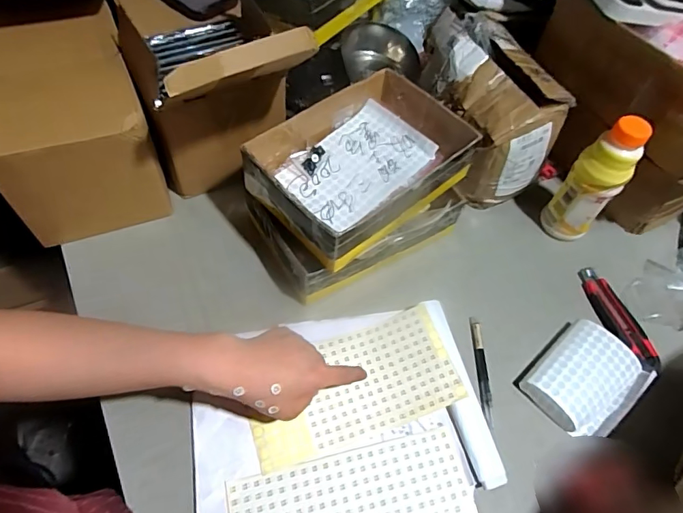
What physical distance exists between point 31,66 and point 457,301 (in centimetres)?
60.6

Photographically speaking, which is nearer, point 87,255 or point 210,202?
point 87,255

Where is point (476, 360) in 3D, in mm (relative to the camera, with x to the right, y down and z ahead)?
(166, 128, 571)

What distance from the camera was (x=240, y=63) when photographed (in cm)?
43.0

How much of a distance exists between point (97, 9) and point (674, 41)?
0.755m

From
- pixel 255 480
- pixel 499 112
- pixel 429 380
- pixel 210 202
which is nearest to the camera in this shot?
pixel 255 480

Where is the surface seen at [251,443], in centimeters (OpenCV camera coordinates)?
(-9.6, 20.0, 49.7)

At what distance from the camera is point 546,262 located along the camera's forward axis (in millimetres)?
660

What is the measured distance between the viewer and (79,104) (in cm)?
53.5

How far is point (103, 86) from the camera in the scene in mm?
555

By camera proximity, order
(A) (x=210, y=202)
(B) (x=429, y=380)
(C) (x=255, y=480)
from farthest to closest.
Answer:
(A) (x=210, y=202), (B) (x=429, y=380), (C) (x=255, y=480)

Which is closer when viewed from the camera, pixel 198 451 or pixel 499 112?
pixel 198 451

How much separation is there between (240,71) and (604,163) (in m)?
0.445

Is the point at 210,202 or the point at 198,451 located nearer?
the point at 198,451

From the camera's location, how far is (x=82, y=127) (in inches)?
20.15

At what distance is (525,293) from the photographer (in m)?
0.633

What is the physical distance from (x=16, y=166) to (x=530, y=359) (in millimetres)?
629

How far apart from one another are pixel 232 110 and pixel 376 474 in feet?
1.491

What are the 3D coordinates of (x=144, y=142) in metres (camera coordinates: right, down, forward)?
(-0.232, -0.134, 0.549)

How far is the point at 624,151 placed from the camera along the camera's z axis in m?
0.555

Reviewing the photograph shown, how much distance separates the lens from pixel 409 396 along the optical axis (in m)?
0.535

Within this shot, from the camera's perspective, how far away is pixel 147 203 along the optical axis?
2.040 feet

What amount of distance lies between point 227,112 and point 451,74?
30.0cm
